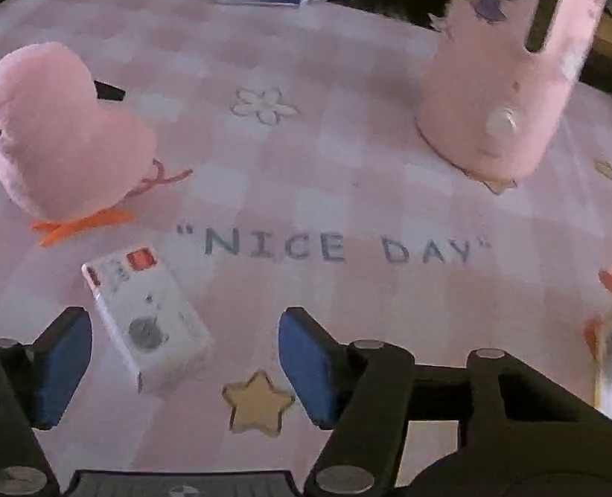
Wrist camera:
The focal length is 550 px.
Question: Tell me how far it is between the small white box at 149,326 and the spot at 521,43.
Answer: 215 mm

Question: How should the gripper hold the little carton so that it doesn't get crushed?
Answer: Gently, by its sides

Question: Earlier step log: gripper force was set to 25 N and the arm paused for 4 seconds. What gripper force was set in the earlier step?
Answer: 25 N

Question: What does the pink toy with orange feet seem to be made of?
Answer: Soft plush fabric

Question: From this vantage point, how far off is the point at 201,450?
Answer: 180 mm

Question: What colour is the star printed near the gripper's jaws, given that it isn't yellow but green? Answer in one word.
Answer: Yellow

